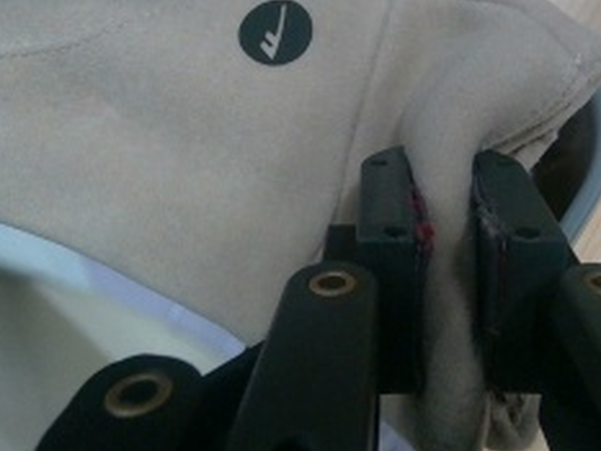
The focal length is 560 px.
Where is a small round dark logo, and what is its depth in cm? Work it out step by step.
Location: (277, 29)
Edges: (241, 33), (310, 33)
Span in pixels = 310 - 241 = 69 px
Actual span ≈ 1.6 cm
Distance = focal length × actual span / span in pixels = 560 × 1.6 / 69 = 13.0 cm
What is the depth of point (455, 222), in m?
0.093
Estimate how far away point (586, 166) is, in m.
0.117
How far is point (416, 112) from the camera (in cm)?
11.1
